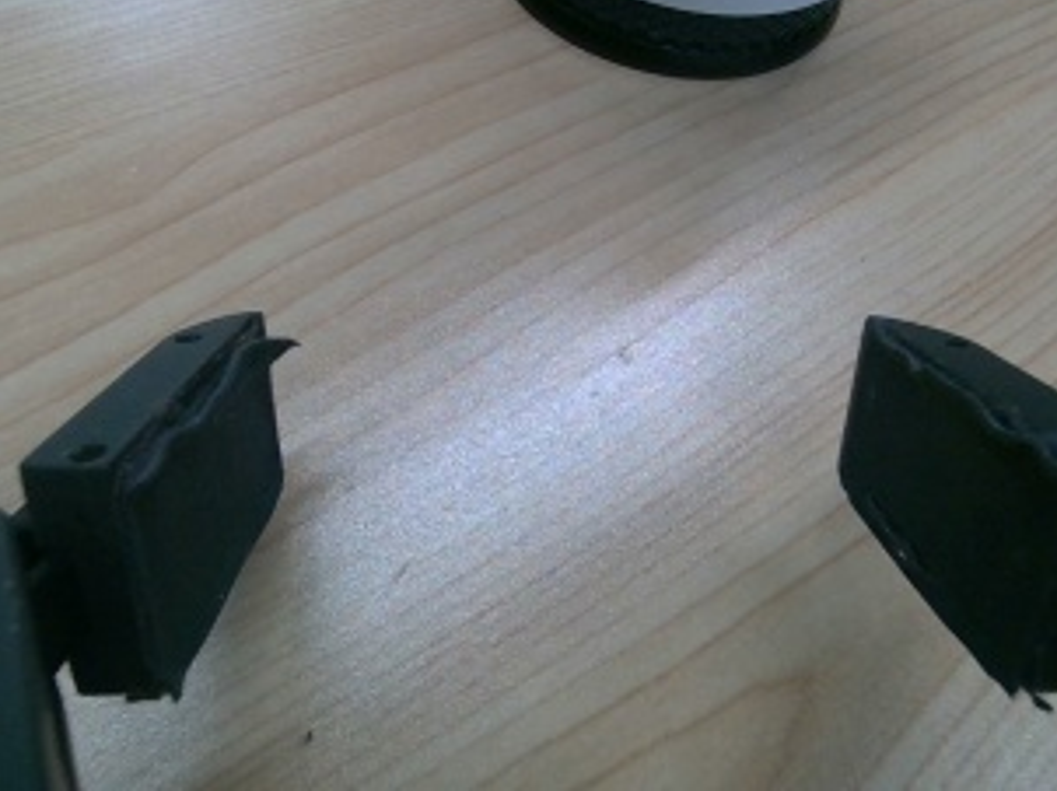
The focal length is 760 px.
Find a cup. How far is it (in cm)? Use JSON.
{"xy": [684, 5], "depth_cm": 14.9}
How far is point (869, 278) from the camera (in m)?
0.142
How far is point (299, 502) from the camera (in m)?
0.110
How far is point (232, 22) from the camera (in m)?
0.157
